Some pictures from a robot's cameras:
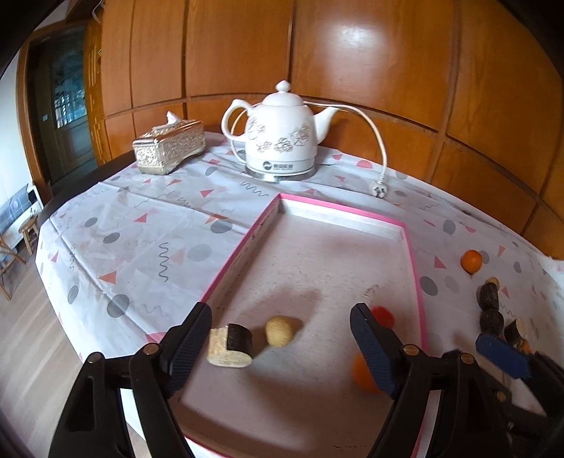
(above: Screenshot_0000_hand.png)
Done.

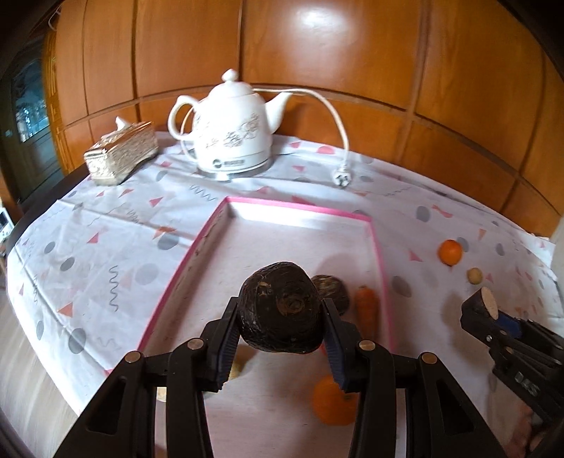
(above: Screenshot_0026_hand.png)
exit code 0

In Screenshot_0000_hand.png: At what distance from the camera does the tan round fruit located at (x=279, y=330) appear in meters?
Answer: ~0.16 metres.
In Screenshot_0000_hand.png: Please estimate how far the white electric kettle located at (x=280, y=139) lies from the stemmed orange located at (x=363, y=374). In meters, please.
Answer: ~0.37 metres.
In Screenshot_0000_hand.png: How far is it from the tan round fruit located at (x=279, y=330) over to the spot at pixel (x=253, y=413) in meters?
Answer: ~0.07 metres.
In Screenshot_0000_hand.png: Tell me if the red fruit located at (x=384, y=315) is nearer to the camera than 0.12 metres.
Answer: No.
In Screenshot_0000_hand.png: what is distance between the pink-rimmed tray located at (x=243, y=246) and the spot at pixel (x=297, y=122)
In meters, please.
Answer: ~0.26 metres.
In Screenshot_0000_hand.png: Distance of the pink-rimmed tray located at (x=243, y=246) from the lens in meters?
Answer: ~0.23 metres.
